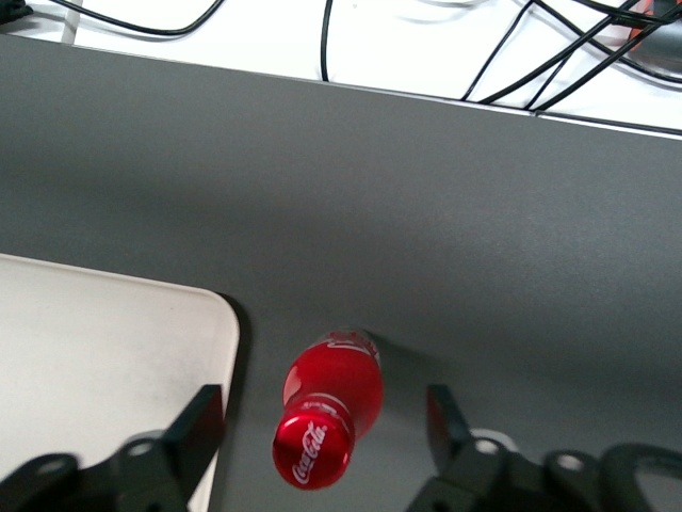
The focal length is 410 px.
In the real scene, the spot at pixel column 390, row 168 and the spot at pixel column 427, row 136 are separated by 40 millimetres, point to point.
From the viewpoint of this photo, the spot at pixel column 565, row 85 is 329 millimetres away.
The camera is separated from the spot at pixel column 593, row 122 by 330 millimetres.
